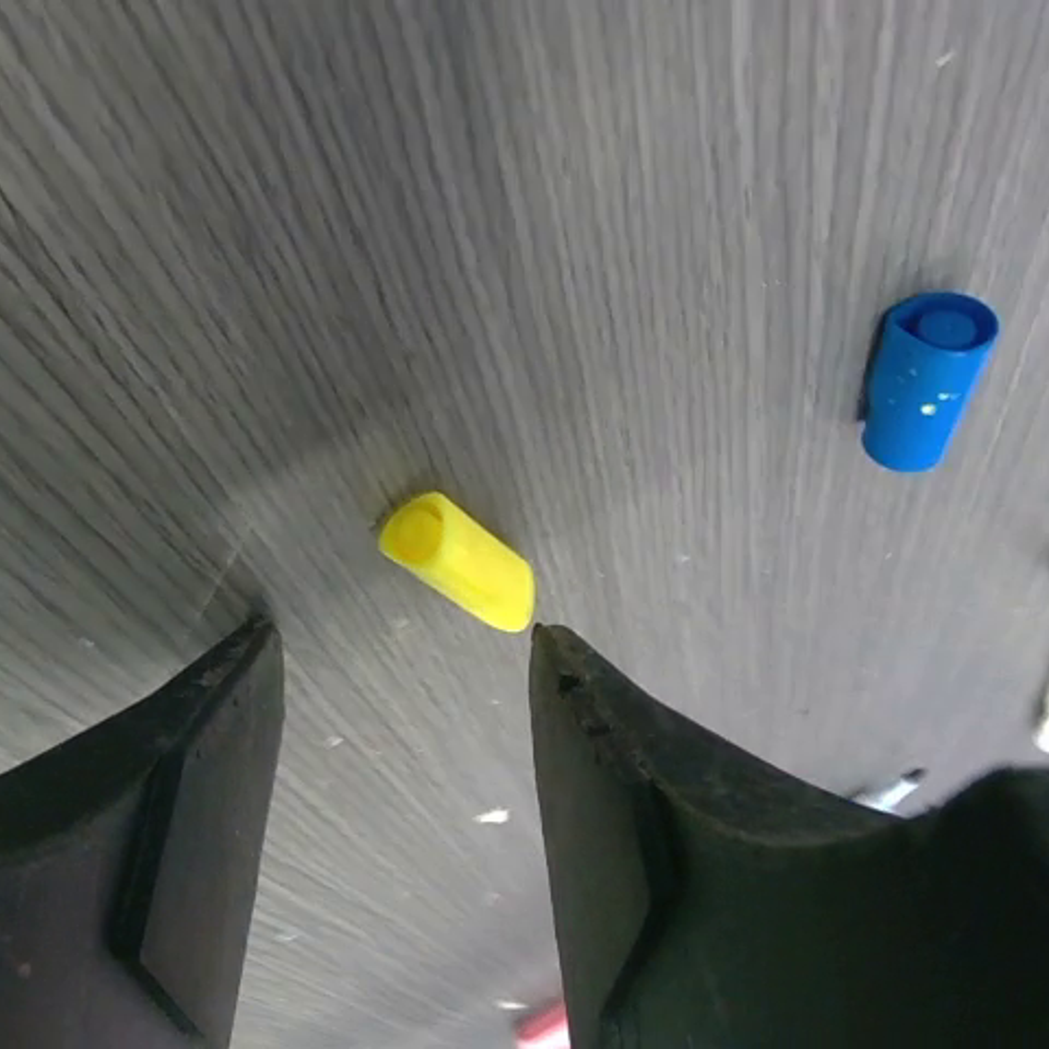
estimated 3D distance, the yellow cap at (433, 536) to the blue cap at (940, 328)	9.2 cm.
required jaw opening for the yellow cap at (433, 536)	1.1 cm.
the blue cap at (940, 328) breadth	1.7 cm.
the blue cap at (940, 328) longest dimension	3.2 cm.
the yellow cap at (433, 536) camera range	13.9 cm.
